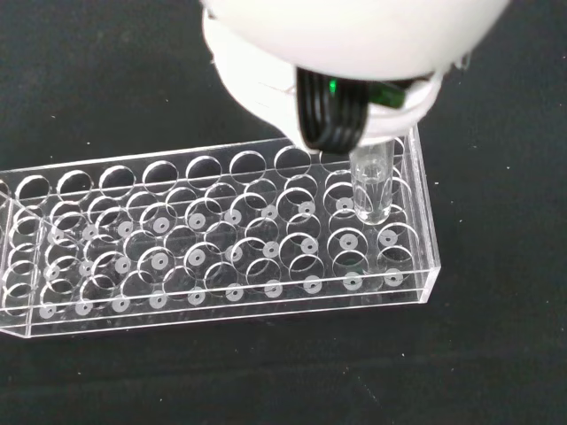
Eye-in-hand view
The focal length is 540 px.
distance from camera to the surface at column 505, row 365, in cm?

Roughly 29.4 centimetres

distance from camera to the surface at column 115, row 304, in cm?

Roughly 33.4 centimetres

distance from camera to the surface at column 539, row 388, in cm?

Roughly 28.8 centimetres

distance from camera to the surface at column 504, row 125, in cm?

Roughly 34.5 centimetres

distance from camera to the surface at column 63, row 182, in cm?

Roughly 37.0 centimetres

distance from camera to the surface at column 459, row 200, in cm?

Roughly 33.1 centimetres

